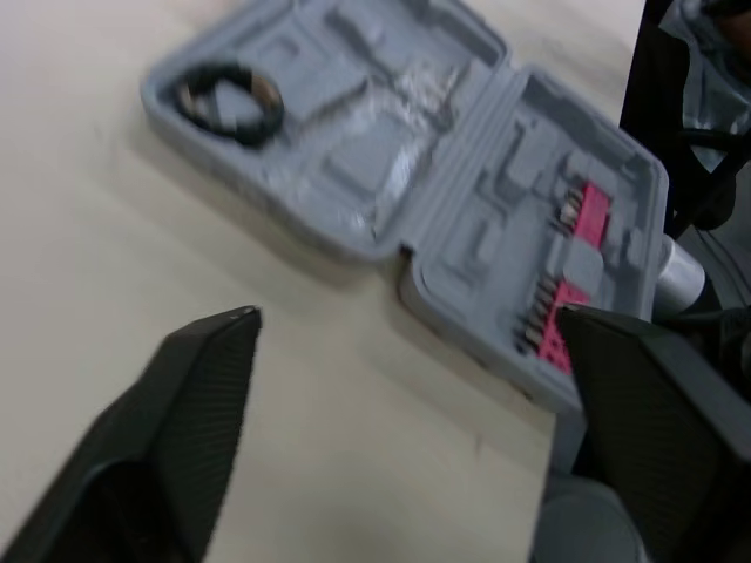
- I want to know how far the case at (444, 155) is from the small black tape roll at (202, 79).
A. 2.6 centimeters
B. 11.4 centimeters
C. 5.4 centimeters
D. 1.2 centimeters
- B
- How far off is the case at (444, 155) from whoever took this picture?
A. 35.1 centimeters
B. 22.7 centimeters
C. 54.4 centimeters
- B
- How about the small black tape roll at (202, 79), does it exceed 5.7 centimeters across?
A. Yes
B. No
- B
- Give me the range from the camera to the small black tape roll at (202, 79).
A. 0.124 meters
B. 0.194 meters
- B
